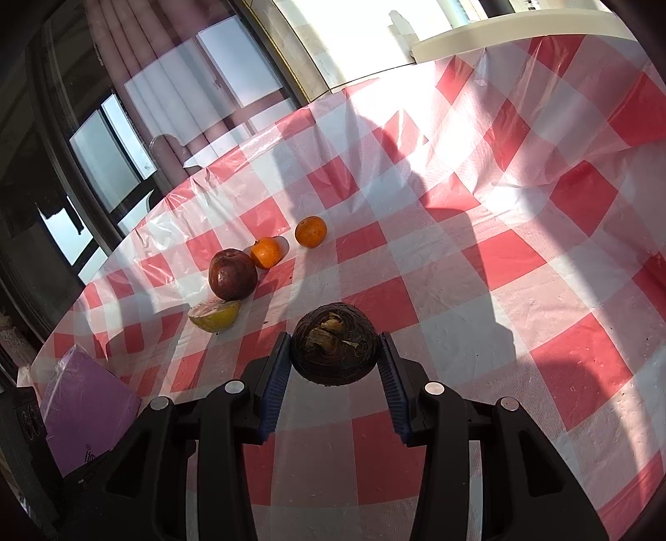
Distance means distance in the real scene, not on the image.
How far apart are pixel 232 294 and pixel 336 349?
21.9 cm

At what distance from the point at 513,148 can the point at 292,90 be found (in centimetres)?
45.8

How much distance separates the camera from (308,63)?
348 millimetres

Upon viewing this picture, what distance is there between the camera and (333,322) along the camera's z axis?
4.37 inches

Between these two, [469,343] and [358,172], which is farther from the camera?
[358,172]

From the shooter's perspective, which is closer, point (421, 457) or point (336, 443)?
point (421, 457)

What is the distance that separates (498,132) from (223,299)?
0.354 meters

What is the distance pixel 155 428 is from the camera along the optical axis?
51 millimetres

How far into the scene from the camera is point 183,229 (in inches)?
13.37

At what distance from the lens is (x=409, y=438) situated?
0.202ft

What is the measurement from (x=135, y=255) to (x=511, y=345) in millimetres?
510

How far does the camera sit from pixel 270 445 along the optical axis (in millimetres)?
144

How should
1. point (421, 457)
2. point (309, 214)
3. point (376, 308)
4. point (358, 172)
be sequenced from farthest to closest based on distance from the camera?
1. point (309, 214)
2. point (358, 172)
3. point (376, 308)
4. point (421, 457)

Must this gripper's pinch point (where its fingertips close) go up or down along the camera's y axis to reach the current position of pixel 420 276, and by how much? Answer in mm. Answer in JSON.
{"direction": "up", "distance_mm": 37}

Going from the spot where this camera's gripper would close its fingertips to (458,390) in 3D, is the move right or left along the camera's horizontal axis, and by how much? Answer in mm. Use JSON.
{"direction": "right", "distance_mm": 68}

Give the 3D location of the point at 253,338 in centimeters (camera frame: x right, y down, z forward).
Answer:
(-8.1, 6.2, 24.4)

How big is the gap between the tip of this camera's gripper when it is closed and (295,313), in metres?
0.119

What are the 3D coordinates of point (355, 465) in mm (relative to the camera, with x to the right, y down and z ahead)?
(12, 104, 113)

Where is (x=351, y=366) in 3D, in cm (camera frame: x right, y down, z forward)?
(0.7, 3.8, 10.4)

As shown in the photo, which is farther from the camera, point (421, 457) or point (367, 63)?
point (367, 63)

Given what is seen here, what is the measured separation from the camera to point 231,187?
0.324 metres

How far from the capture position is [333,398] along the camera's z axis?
155mm

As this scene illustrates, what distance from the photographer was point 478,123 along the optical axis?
0.203m

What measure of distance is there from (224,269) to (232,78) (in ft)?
1.757

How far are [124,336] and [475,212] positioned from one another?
61.2cm

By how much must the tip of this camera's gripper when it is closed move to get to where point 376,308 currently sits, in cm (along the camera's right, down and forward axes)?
(3.2, -1.1, 7.0)

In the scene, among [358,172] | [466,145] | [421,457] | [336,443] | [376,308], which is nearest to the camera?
[421,457]
